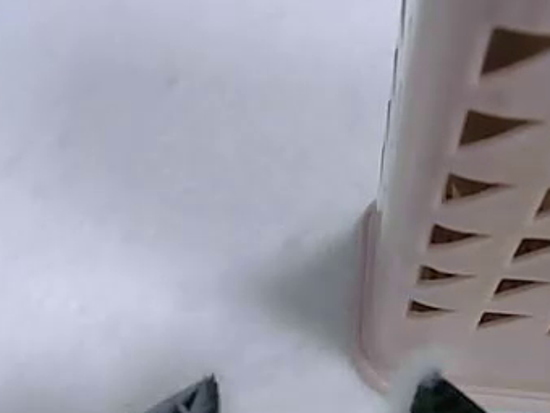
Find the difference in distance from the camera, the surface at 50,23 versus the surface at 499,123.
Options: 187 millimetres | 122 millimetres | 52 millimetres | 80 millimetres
187 millimetres
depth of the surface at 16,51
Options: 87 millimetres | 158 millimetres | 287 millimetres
287 millimetres
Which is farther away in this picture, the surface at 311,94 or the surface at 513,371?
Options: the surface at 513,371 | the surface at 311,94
the surface at 311,94
